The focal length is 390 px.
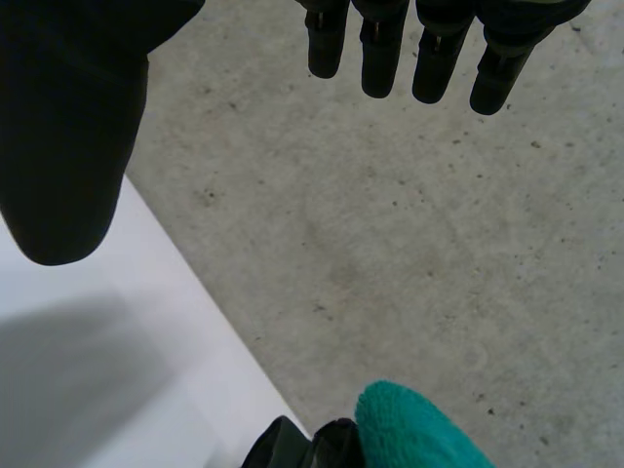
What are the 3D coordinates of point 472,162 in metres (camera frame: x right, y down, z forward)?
(0.204, -0.085, 0.476)

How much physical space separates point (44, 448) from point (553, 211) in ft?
1.751

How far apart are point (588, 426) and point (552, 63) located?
0.452 meters

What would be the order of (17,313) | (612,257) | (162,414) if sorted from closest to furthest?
1. (17,313)
2. (162,414)
3. (612,257)

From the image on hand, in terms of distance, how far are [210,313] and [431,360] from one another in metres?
0.283

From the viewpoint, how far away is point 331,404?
1.627ft

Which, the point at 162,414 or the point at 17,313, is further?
the point at 162,414

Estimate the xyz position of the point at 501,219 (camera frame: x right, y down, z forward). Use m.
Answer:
(0.240, -0.014, 0.476)

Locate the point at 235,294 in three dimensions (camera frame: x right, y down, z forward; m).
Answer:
(-0.095, 0.083, 0.501)

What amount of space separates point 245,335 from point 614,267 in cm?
46.9

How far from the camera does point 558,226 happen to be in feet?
1.546

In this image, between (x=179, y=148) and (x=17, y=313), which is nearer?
(x=17, y=313)

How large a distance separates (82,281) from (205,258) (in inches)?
8.49

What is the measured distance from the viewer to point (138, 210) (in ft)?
1.552

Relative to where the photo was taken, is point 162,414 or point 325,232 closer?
point 162,414

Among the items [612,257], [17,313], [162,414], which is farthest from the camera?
[612,257]

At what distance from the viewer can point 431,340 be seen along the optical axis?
0.485 m

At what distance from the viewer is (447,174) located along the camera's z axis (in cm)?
47.9

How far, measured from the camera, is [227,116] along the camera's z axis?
0.495m

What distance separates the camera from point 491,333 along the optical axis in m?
0.480

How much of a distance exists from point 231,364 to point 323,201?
223 millimetres

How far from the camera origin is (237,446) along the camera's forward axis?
0.334 meters

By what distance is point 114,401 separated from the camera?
0.798ft
